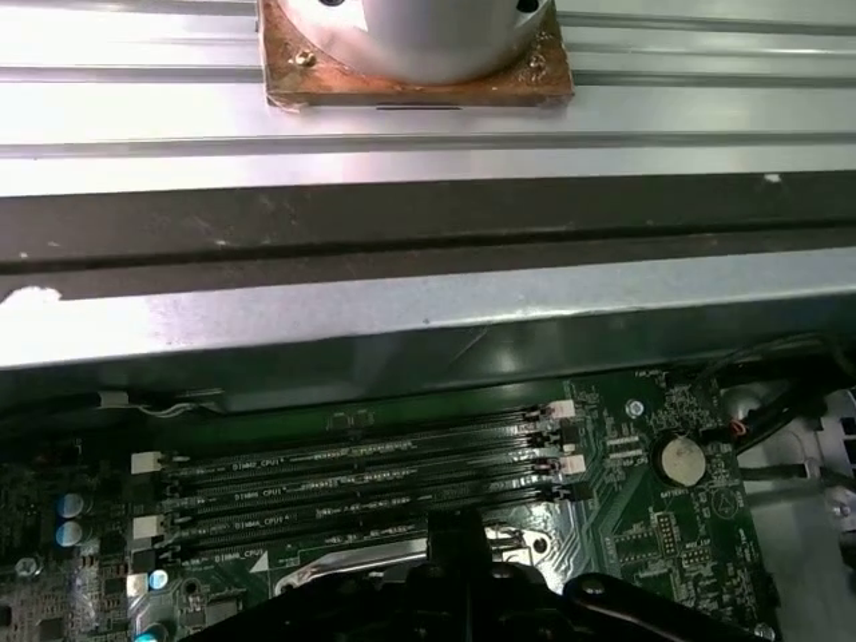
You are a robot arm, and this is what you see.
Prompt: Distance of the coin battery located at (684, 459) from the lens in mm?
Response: about 216 mm

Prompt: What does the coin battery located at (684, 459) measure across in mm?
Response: about 21 mm

